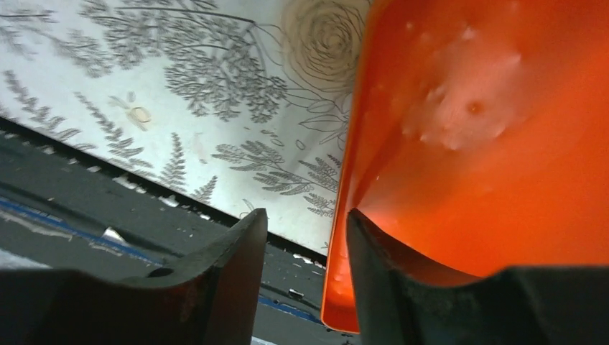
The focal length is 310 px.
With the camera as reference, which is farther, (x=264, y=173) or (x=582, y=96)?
(x=264, y=173)

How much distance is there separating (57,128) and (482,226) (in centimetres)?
21.3

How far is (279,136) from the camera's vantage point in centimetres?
13.6

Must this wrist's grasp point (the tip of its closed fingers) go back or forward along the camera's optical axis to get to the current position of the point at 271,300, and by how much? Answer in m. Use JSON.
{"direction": "forward", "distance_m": 0.072}

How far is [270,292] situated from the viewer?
21.5cm

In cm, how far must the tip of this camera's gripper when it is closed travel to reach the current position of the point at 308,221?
1.9

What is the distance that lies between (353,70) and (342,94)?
0.034 ft

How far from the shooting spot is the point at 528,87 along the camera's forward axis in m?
0.11

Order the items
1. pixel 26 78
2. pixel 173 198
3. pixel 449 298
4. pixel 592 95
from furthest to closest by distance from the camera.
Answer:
pixel 173 198 → pixel 26 78 → pixel 592 95 → pixel 449 298

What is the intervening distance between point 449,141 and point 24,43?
0.17 metres

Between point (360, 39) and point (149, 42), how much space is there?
0.257ft

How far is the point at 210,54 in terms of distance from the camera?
11.6 centimetres

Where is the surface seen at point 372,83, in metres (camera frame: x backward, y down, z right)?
(-0.114, -0.034, 0.024)

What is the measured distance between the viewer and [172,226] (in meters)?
0.18

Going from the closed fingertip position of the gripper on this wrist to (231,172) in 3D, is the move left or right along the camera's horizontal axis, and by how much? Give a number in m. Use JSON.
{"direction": "left", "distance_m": 0.036}

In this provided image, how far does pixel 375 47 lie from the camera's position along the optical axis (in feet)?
0.35

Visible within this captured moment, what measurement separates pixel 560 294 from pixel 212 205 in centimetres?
15.8

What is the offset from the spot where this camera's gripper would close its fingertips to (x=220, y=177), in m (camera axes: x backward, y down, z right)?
(-0.006, -0.017, -0.043)

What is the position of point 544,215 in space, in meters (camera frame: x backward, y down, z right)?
(-0.145, 0.019, 0.112)

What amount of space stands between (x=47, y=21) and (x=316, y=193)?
12.8 cm

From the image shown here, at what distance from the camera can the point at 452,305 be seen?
43 mm

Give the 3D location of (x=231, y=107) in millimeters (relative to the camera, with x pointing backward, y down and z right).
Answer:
(-130, -29, -32)

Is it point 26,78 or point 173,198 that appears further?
point 173,198

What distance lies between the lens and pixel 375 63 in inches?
4.32

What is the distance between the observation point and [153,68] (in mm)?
123

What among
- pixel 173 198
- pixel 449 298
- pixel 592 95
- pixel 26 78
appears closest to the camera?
pixel 449 298

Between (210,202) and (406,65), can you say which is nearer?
(406,65)
